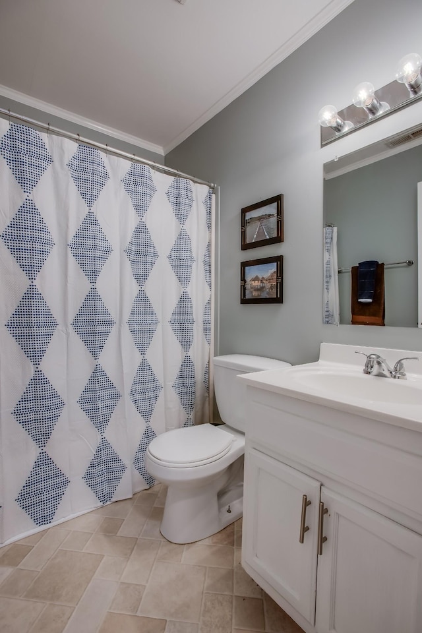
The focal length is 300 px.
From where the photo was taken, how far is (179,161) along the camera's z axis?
246cm

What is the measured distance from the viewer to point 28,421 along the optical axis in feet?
4.71

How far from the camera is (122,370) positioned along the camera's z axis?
1695 millimetres

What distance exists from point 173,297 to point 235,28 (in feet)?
4.63

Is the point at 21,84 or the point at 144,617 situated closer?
the point at 144,617

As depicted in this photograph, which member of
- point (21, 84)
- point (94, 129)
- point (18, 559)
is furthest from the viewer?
point (94, 129)

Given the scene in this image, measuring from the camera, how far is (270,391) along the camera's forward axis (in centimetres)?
103

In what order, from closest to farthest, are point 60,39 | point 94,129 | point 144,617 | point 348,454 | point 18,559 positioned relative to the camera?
1. point 348,454
2. point 144,617
3. point 18,559
4. point 60,39
5. point 94,129

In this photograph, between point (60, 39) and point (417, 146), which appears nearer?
point (417, 146)

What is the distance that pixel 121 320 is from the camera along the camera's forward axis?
1.69m

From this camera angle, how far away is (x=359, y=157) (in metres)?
1.32

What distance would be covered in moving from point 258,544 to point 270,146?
6.23 feet

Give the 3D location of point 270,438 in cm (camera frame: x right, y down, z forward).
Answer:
(20, 42, 104)

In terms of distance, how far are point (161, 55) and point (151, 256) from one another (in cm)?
108

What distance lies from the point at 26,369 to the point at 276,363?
1.22 meters

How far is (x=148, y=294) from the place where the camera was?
5.88 feet

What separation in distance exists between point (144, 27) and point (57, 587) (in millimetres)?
2503

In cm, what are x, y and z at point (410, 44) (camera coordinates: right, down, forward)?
(77, -105, 117)

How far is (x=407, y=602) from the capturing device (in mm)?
705

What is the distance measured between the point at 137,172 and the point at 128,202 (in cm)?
19

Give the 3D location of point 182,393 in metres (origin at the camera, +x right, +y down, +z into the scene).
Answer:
(-0.18, 0.50, 1.96)

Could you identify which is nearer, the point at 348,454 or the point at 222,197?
the point at 348,454

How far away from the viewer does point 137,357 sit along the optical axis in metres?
1.76
